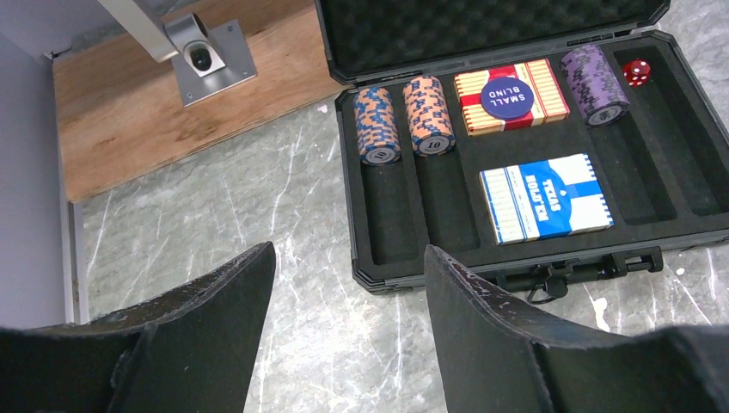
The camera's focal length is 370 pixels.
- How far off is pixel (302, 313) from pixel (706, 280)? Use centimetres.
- 37.8 cm
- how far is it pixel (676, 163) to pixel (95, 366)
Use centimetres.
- 42.8 cm
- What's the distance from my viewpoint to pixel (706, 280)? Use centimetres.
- 33.3 cm
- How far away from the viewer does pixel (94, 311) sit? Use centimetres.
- 41.3 cm
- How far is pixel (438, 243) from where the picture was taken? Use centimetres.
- 33.5 cm
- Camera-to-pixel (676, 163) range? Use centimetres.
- 32.9 cm
